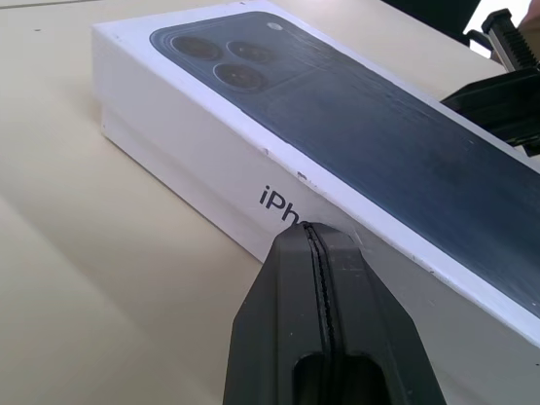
Is it point (188, 236) or point (420, 218) that's closer to the camera? Reply in plain English.
It's point (420, 218).
Is it point (450, 100) or point (110, 105) that's closer to the camera? Reply in plain English.
It's point (110, 105).
Point (348, 138) — depth? (Unit: cm) Reply in plain English.
It's 11.7 centimeters away.
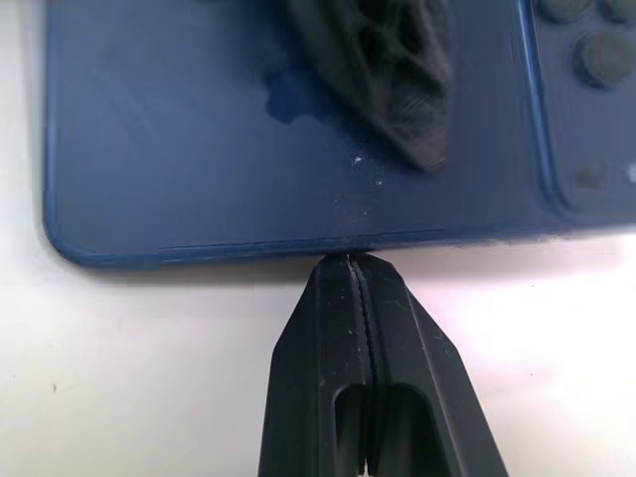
Is it point (568, 328) or point (132, 47) that's closer to the camera? Reply in plain English.
It's point (132, 47).
Point (155, 101) — depth? (Unit: cm) Reply in plain English.
It's 9.0 centimeters away.
